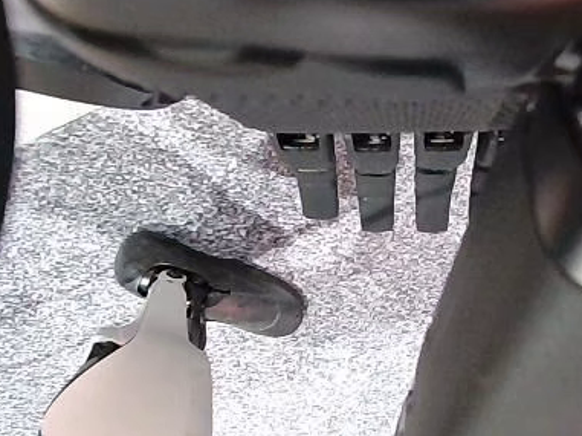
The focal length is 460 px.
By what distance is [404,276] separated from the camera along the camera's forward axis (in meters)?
0.537

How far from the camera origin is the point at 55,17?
0.212 ft

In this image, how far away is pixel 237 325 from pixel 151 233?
133mm

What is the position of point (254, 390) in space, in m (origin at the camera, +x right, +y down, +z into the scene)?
(-0.045, 0.220, 0.598)

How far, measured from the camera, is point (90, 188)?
0.532 metres

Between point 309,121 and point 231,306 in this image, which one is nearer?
point 309,121

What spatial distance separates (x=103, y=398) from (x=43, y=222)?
30.7 cm

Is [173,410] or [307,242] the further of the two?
[307,242]

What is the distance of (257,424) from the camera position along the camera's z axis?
61.4 cm

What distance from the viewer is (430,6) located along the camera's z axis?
0.054m

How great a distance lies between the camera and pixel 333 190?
0.165 m

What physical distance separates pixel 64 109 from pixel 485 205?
0.516 m

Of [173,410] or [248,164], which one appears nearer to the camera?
[173,410]

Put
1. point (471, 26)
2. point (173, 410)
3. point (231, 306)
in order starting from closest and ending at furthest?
point (471, 26), point (173, 410), point (231, 306)

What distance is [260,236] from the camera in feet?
1.760

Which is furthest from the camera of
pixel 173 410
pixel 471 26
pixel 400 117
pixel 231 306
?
pixel 231 306

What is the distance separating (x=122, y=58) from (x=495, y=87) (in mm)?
50

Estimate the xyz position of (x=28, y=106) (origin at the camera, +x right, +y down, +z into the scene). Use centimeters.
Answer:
(-24.2, -10.4, 51.6)

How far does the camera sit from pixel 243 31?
0.062 m

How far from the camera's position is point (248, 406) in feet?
1.990

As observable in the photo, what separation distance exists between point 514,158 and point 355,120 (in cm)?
2.9

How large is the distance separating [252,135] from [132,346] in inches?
9.62

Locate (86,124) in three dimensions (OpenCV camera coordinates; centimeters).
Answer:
(-19.2, -8.9, 51.5)
